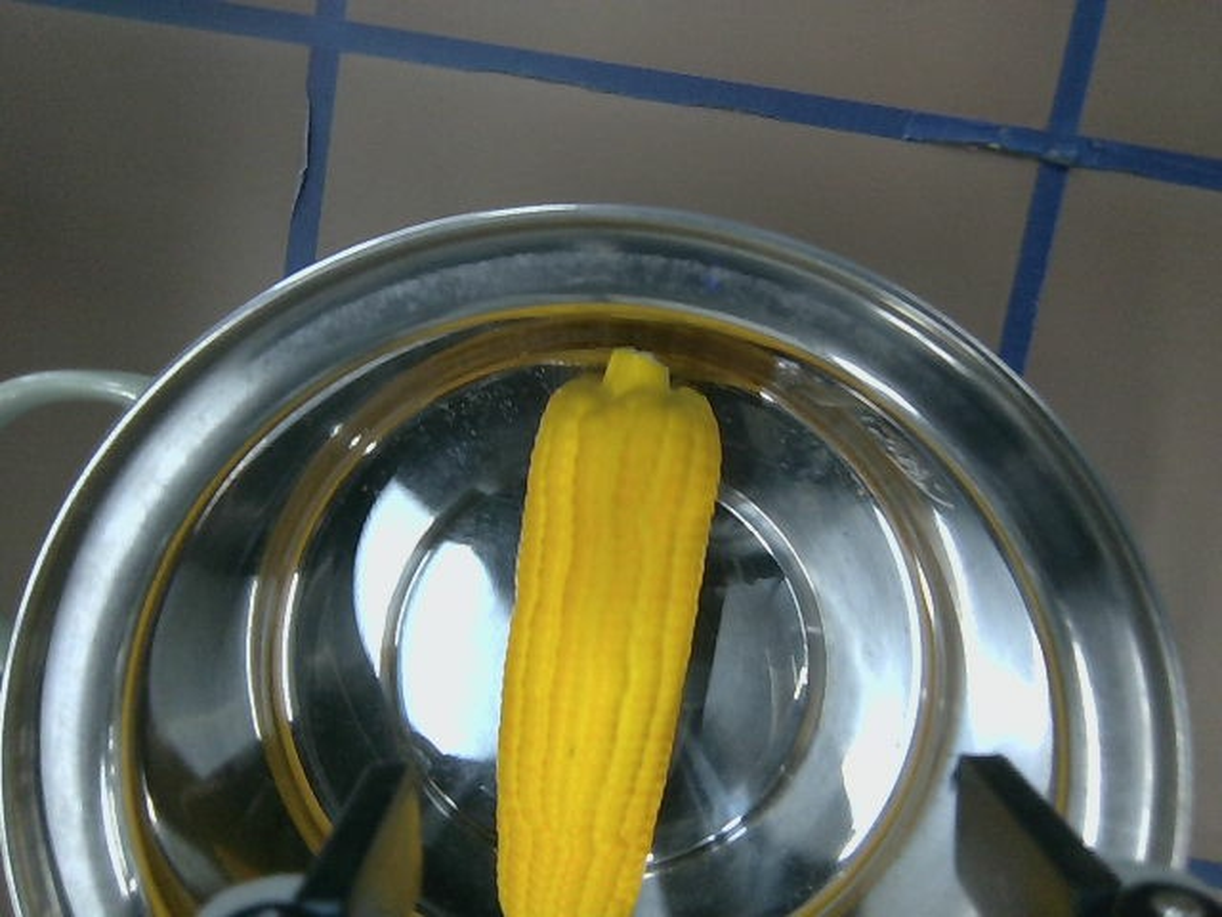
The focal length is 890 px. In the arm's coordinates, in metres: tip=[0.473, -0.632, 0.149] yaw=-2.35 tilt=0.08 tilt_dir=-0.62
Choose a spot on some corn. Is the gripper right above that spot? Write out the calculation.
Corn: pixel (625, 459)
Spot straight below the gripper: (669, 689)
Gap right in the image ≈ -0.009 m
Gap up in the image ≈ 0.057 m
Image right, in the arm's axes = (cos(yaw), sin(yaw)) = (cos(-2.35), sin(-2.35)) = (-0.703, -0.711)
Image up, in the arm's axes = (-sin(yaw), cos(yaw)) = (0.711, -0.703)
Move = gap right × image right + gap up × image up = -0.009 × (-0.703, -0.711) + 0.057 × (0.711, -0.703) = (0.047, -0.034) m
Goal = tip + move = (0.473, -0.632) + (0.047, -0.034) = (0.520, -0.666) m
Length of the move = √(0.047² + (-0.034)²) = 0.058 m
Lined up (within 0.02 m)? 0.058 ≥ 0.02, so no
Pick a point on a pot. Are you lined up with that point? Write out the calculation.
Pot: pixel (270, 600)
Spot straight below the gripper: (669, 689)
Gap right in the image ≈ -0.107 m
Gap up in the image ≈ 0.020 m
Image right, in the arm's axes = (cos(yaw), sin(yaw)) = (cos(-2.35), sin(-2.35)) = (-0.703, -0.711)
Image up, in the arm's axes = (-sin(yaw), cos(yaw)) = (0.711, -0.703)
Move = gap right × image right + gap up × image up = -0.107 × (-0.703, -0.711) + 0.020 × (0.711, -0.703) = (0.089, 0.062) m
Goal = tip + move = (0.473, -0.632) + (0.089, 0.062) = (0.562, -0.570) m
Length of the move = √(0.089² + 0.062²) = 0.108 m
Lined up (within 0.02 m)? 0.108 ≥ 0.02, so no
